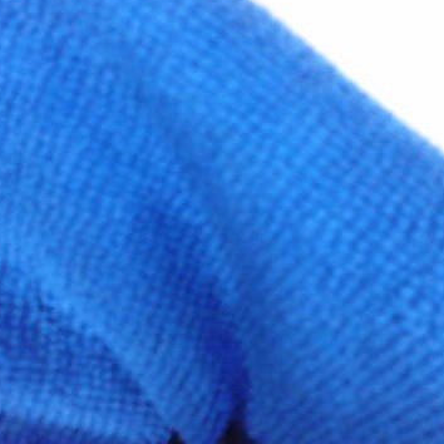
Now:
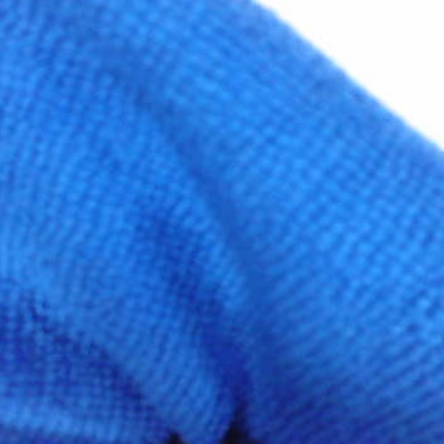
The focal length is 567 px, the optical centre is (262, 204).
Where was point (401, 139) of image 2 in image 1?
moved
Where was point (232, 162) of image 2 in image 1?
moved
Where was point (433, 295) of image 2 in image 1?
moved
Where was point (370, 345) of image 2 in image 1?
moved
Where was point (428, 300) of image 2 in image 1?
moved
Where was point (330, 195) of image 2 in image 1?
moved
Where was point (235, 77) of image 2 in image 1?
moved
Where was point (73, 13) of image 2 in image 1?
moved
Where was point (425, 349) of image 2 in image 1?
moved
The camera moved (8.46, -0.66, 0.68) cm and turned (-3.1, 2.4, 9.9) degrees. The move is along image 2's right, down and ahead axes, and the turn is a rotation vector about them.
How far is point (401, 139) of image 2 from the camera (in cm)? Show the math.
In image 1: it moved, so can't triangulate
Depth ~ 8.7 cm
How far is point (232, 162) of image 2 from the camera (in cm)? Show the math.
In image 1: it moved, so can't triangulate
Depth ~ 8.3 cm
